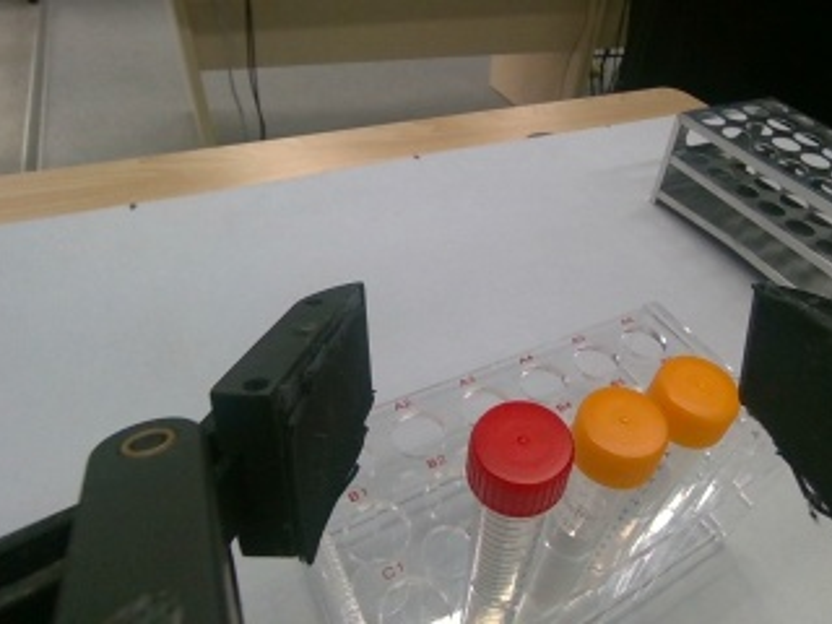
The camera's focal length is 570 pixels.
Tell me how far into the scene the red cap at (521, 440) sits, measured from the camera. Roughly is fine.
Roughly 11 centimetres.
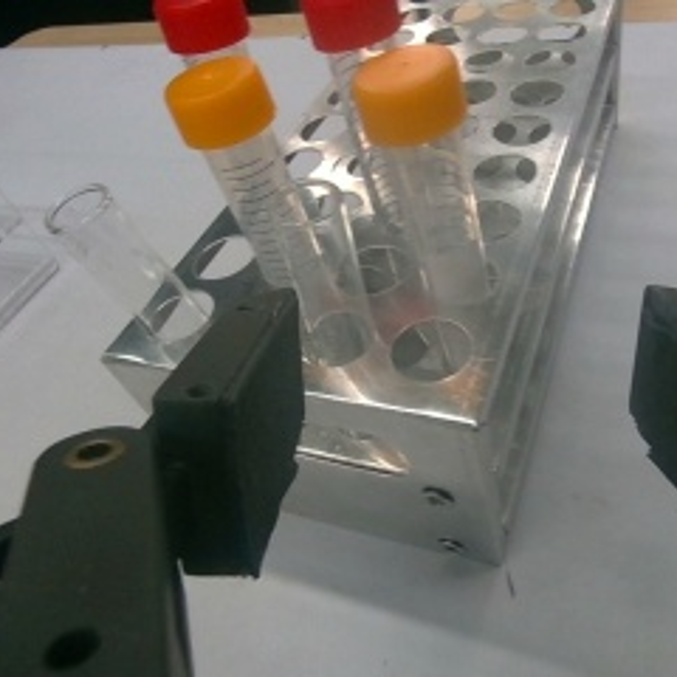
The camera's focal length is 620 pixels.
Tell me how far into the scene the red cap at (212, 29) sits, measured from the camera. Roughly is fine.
Roughly 15 centimetres.
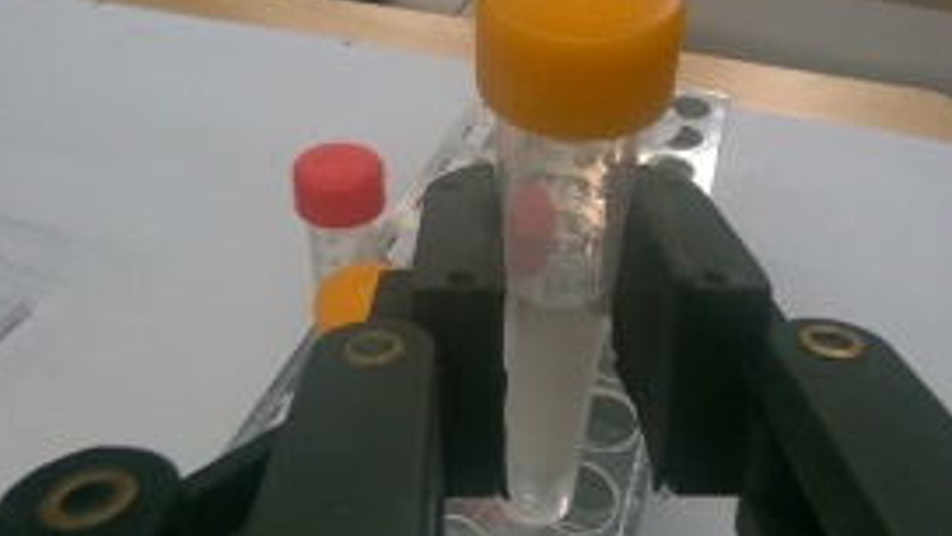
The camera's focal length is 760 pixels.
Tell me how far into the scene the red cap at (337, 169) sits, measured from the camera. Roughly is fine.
Roughly 17 centimetres.
